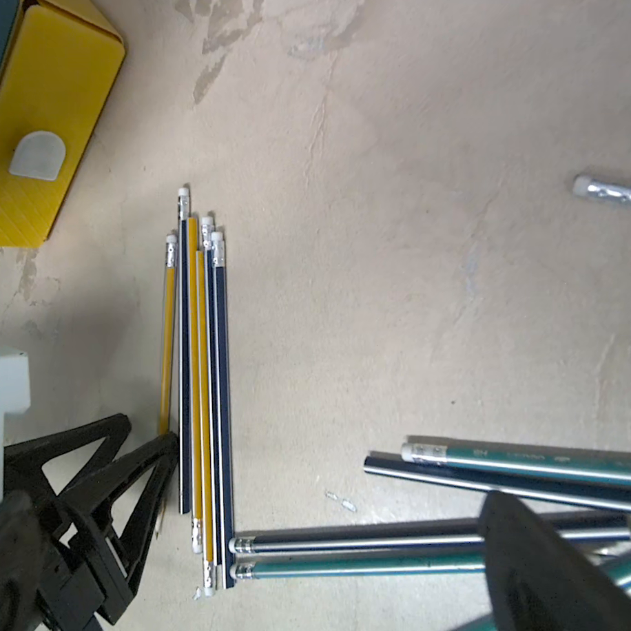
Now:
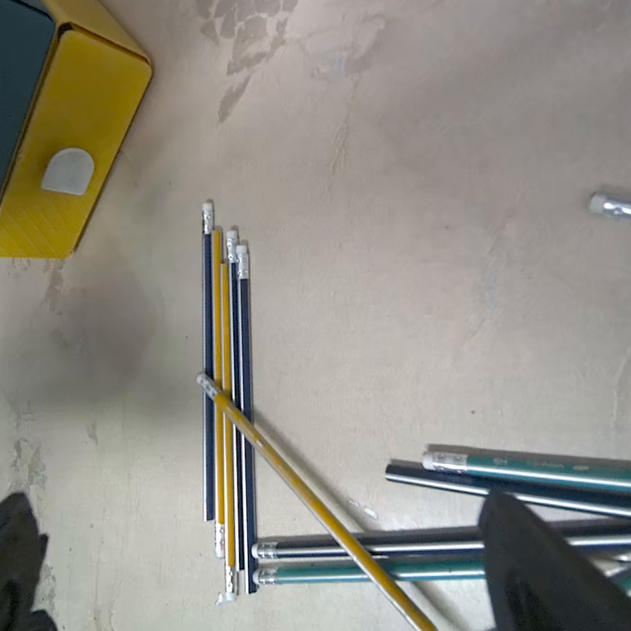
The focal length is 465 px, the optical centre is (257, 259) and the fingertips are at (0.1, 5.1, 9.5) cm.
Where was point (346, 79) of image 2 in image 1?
[324, 57]
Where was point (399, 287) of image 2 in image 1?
[378, 274]
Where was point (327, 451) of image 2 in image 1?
[305, 443]
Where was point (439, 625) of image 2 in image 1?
[418, 619]
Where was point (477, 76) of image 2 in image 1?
[459, 53]
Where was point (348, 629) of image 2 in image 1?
[327, 623]
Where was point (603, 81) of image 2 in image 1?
[589, 58]
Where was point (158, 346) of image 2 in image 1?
[133, 336]
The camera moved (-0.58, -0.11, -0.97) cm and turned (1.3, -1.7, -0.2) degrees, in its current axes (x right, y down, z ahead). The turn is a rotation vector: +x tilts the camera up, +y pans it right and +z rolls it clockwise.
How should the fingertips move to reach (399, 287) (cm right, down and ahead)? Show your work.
Same point in image 1: (378, 274)
Lens distortion: small
Without the rotation = (378, 274) rotated by (-1.3, 1.7, 0.2) degrees = (393, 285)
Shift in x = 393 − 399 = -6 px, too small to triangulate
Depth ≈ 22.3 cm
Right of the camera = (x − centre x) × depth / focal length = (399 − 257) × 22.3 / 465 = 6.8 cm
Down from the camera = (y − centre y) × depth / focal length = (287 − 259) × 22.3 / 465 = 1.3 cm
Offset = (right, down, depth) − fingertips = (6.8, 1.3, 22.3) − (0.1, 5.1, 9.5) = (6.7, -3.8, 12.8) cm
Would closing now pinch that exact spot? no
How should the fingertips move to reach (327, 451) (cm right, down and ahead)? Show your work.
Same point in image 1: (305, 443)
Lens distortion: small
Without the rotation = (305, 443) rotated by (-1.3, 1.7, 0.2) degrees = (319, 456)
Shift in x = 319 − 327 = -8 px, too small to triangulate
Depth ≈ 24.5 cm
Right of the camera ≈ 3.7 cm
Down from the camera ≈ 9.5 cm
Offset = (right, down, depth) − fingertips = (3.7, 9.5, 24.5) − (0.1, 5.1, 9.5) = (3.6, 4.4, 15.0) cm
Would closing now pinch that exact spot? no
